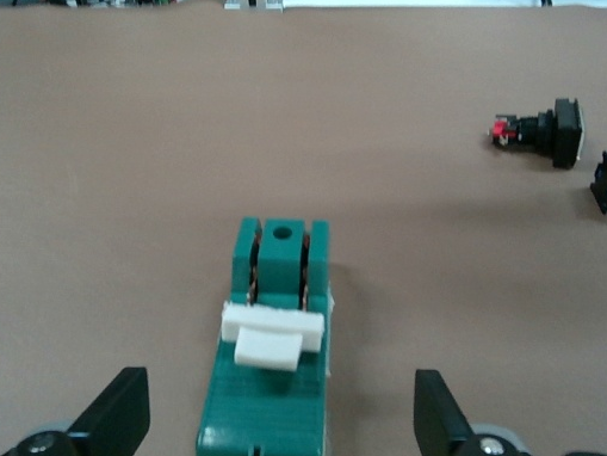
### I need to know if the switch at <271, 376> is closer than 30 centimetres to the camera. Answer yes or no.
yes

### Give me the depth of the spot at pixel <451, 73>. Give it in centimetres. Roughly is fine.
about 46 centimetres

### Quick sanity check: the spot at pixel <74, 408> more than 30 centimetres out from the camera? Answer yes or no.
no

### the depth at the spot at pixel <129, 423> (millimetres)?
about 138 millimetres

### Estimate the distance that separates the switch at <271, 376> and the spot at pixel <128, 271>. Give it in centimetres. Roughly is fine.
about 12 centimetres

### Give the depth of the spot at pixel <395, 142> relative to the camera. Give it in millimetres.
about 361 millimetres

